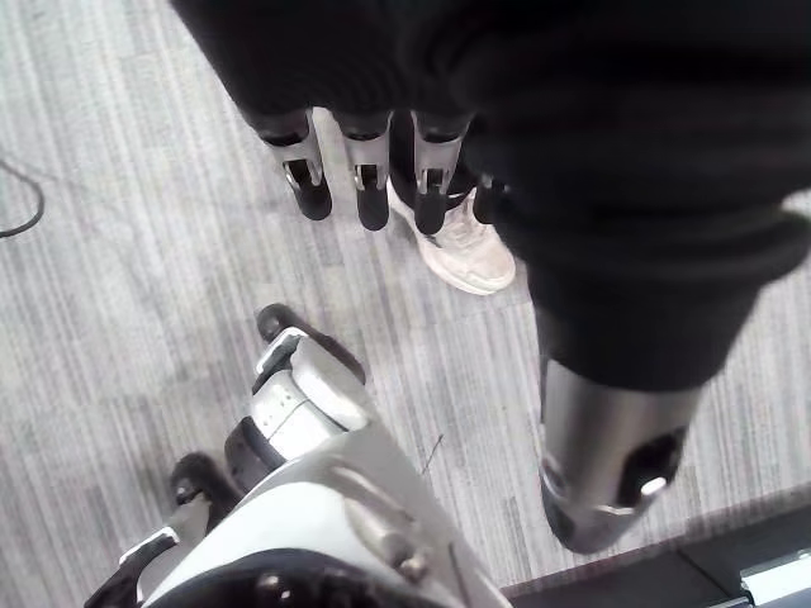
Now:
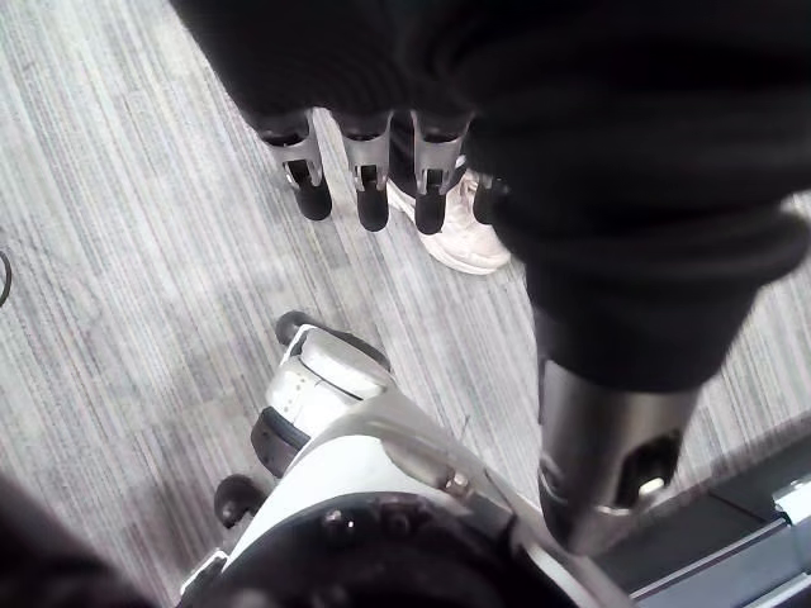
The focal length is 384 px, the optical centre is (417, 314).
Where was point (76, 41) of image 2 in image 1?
out of view
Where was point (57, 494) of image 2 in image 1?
[28, 447]
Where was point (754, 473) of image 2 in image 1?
[730, 540]
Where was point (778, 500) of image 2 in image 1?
[746, 578]
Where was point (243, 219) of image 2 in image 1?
[239, 203]
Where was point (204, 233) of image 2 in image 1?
[197, 212]
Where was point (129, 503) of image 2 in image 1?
[96, 467]
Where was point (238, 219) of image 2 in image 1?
[234, 202]
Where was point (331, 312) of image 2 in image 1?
[317, 310]
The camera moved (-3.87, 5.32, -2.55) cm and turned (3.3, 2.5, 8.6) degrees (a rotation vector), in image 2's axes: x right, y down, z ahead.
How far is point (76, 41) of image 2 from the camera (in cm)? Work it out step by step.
Match in image 1: out of view, so can't triangulate
Estimated depth ≈ 52.3 cm
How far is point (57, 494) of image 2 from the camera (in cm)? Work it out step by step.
Match in image 1: (28, 447)
Lens distortion: small
Without the rotation = (28, 447) rotated by (-3.3, -2.5, -8.6) degrees = (9, 542)
Disparity in x = 9 - 57 = -48 px
Pixels from centre = 9 - 417 = -408 px
Depth = (focal length · move right - pixels from centre · move ahead) / disparity = (384 · (-3.87) - (-408) · (-2.55)) / (-48) = (-1486.08 - 1040.4) / (-48) = -2526.48 / (-48) = 52.6 cm
